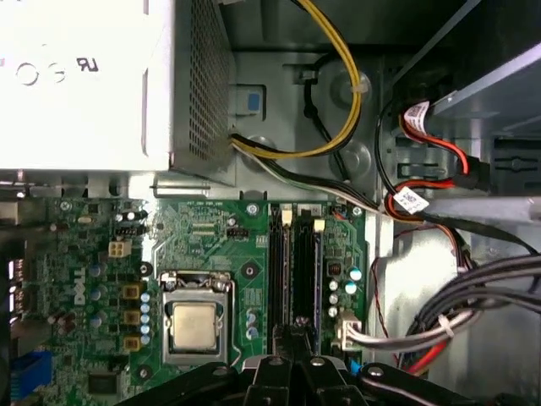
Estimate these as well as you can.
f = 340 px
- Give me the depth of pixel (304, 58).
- About 242 millimetres
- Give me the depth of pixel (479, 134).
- About 222 millimetres
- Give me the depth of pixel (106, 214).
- About 237 millimetres
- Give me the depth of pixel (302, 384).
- About 106 millimetres
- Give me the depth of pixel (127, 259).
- About 237 millimetres
